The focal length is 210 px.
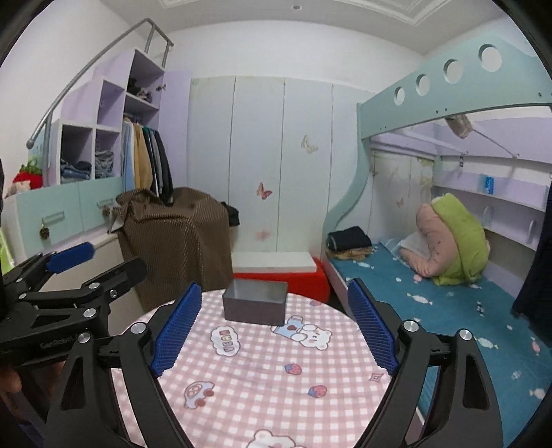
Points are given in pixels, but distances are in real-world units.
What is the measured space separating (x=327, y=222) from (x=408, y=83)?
125.2 centimetres

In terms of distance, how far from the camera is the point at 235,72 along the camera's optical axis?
1425 mm

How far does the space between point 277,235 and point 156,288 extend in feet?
3.471

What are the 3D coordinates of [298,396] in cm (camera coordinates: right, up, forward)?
(4.5, -27.6, 26.9)

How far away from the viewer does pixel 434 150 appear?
5.075 feet

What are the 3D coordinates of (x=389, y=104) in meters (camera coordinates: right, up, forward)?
(0.749, 0.788, 1.021)

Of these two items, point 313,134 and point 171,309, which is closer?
point 171,309

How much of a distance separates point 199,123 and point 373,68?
5.605 feet

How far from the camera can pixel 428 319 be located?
0.770 metres

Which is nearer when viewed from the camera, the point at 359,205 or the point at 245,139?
the point at 245,139

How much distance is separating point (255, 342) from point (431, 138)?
1.734m

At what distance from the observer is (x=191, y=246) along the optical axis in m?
0.945

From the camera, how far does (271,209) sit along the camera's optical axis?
173.0cm

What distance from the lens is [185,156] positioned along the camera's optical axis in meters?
1.534

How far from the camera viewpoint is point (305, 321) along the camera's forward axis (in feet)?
1.555

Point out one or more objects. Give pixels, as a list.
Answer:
- red bench (283, 277)
- bunk bed (449, 300)

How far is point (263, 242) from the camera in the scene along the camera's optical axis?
1.798 metres

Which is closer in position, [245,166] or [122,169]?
[122,169]
